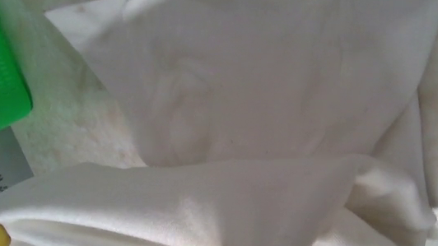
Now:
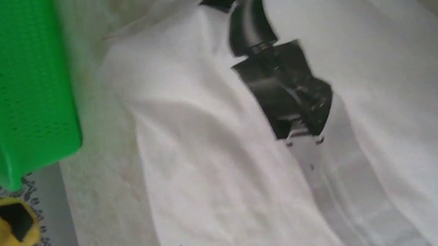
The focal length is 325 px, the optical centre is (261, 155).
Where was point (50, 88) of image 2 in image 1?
out of view
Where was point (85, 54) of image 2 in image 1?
[14, 7]
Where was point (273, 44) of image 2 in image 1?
out of view
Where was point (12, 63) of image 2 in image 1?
out of view
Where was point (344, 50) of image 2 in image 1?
out of view
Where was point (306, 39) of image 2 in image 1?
out of view
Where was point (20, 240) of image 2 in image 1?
moved
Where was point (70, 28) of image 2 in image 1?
out of view
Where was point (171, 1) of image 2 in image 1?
out of view
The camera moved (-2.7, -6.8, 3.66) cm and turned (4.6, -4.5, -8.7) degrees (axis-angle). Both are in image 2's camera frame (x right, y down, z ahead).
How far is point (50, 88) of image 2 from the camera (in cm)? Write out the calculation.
Match in image 1: out of view, so can't triangulate
Depth ≈ 43.3 cm
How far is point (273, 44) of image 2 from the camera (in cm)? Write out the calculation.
Match in image 1: out of view, so can't triangulate
Depth ≈ 14.2 cm
